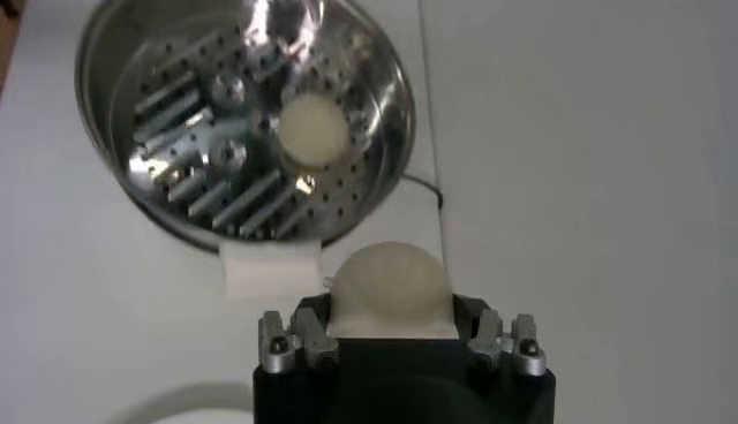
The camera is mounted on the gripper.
(1) the camera and the point at <44, 358> less than 30 inches apart?
Solution: yes
(2) camera to the steamer at pixel <103, 129> distance pls
Round it. Don't use digits.
Solution: thirteen inches
(3) Depth check: is the point at <44, 372> in front of the point at <453, 189> from the camera's point of view?
Solution: yes
(4) What's farther from the viewpoint: the point at <487, 152> or the point at <4, 275>?
Solution: the point at <487, 152>
(5) Would you say the point at <42, 294> or the point at <422, 351> is farther from the camera?
Solution: the point at <42, 294>
(6) Compute the norm of the vector from the steamer at pixel <103, 129> to the point at <453, 189>. Round it. Don't use digits.
Solution: nineteen inches
(7) Find the real distance, not the image one, between the point at <42, 294> and the point at <44, 372>. Round it. Don't use digits.
Solution: three inches
(8) What is the true 3D distance from the point at <487, 152> to the point at <4, 275>? Round it. Don't use digits.
Solution: twenty-seven inches
